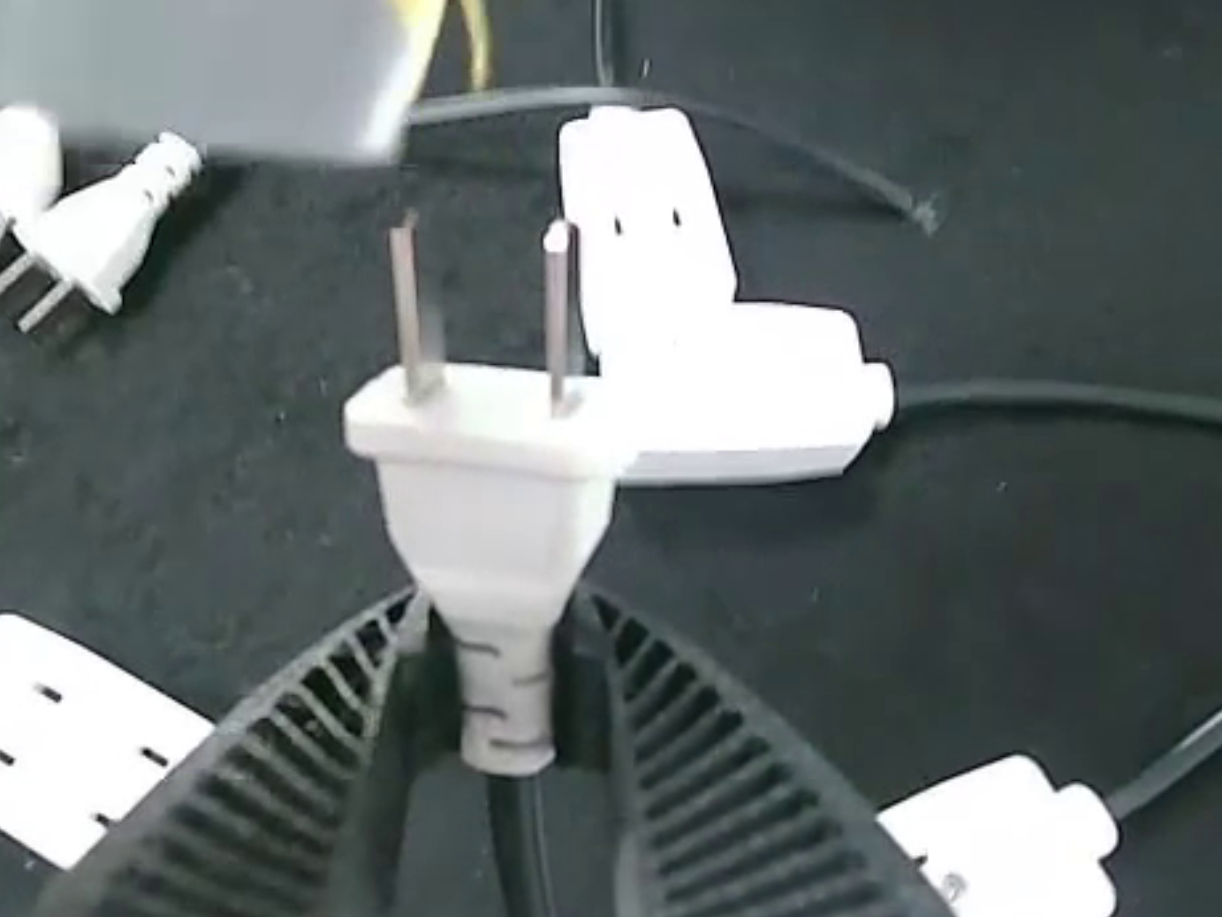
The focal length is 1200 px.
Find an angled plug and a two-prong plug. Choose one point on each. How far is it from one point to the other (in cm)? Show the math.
Angled plug: at (102, 234), depth ~ 24.8 cm
Two-prong plug: at (486, 467), depth ~ 10.5 cm
Offset across the image ~ 10.1 cm
Depth offset = 24.8 - 10.5 = 14.3 cm
Straight-line distance = sqrt(offset across the image**2 + depth offset**2) = sqrt(10.1**2 + 14.3**2) = 17.5 cm
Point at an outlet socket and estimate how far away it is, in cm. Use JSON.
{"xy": [645, 218], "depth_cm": 24.5}
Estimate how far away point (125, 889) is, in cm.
8.6
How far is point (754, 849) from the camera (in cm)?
9.1
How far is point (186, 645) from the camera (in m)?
0.225
